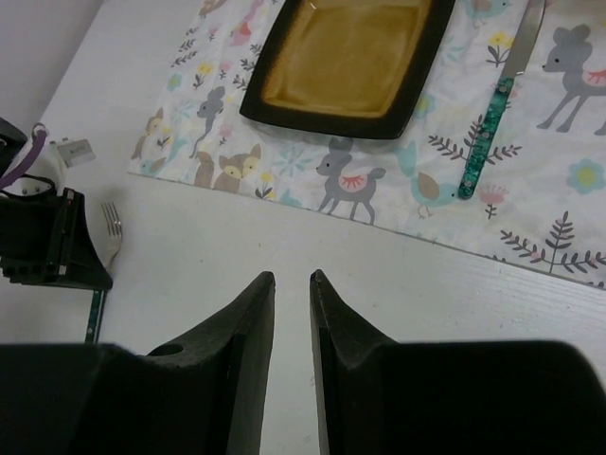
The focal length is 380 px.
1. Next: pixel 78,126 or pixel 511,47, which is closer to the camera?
Pixel 511,47.
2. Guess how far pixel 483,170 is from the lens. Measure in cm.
31.1 centimeters.
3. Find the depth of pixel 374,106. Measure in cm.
36.4 centimeters.
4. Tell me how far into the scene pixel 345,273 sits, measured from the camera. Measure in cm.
33.5 centimeters.
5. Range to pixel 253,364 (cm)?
9.7 centimeters.
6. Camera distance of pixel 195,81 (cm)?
49.7 centimeters.
